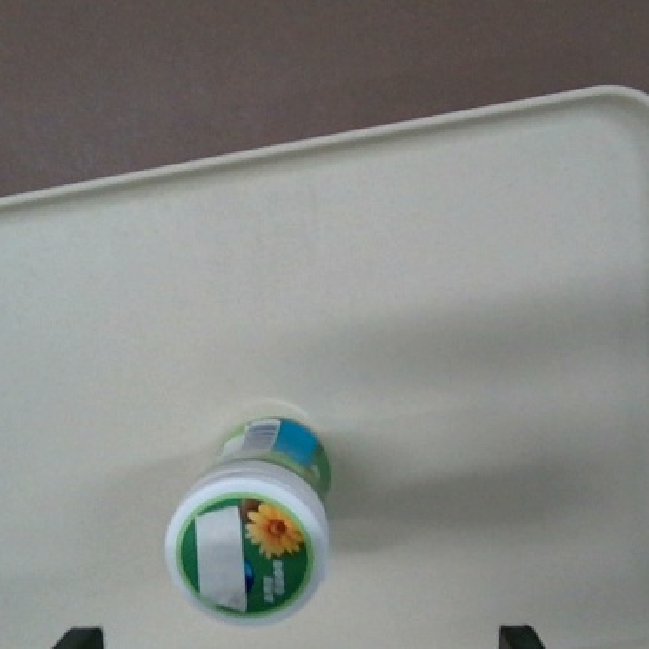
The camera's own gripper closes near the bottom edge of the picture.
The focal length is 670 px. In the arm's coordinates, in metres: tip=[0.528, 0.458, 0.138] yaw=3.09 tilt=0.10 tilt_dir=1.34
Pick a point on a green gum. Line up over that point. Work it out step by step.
Green gum: at (249, 533)
Where the gripper would land: (322, 514)
Error right in the picture ≈ -0.024 m
Error up in the picture ≈ -0.004 m
Picture right, in the arm's axes = (cos(yaw), sin(yaw)) = (cos(3.09), sin(3.09)) = (-0.999, 0.052)
Picture up, in the arm's axes = (-sin(yaw), cos(yaw)) = (-0.052, -0.999)
Move = error right × picture right + error up × picture up = -0.024 × (-0.999, 0.052) + (-0.004) × (-0.052, -0.999) = (0.024, 0.003) m
New position = tip + move = (0.528, 0.458) + (0.024, 0.003) = (0.552, 0.461) m
Length of the move = √(0.024² + 0.003²) = 0.024 m
Lined up already (within 0.02 m)? 0.024 ≥ 0.02, so no
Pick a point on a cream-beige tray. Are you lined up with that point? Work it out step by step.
Cream-beige tray: at (514, 298)
Where the gripper would land: (322, 514)
Error right in the picture ≈ 0.079 m
Error up in the picture ≈ 0.064 m
Picture right, in the arm's axes = (cos(yaw), sin(yaw)) = (cos(3.09), sin(3.09)) = (-0.999, 0.052)
Picture up, in the arm's axes = (-sin(yaw), cos(yaw)) = (-0.052, -0.999)
Move = error right × picture right + error up × picture up = 0.079 × (-0.999, 0.052) + 0.064 × (-0.052, -0.999) = (-0.082, -0.060) m
New position = tip + move = (0.528, 0.458) + (-0.082, -0.060) = (0.446, 0.398) m
Length of the move = √((-0.082)² + (-0.060)²) = 0.102 m
Lined up (within 0.02 m)? 0.102 ≥ 0.02, so no
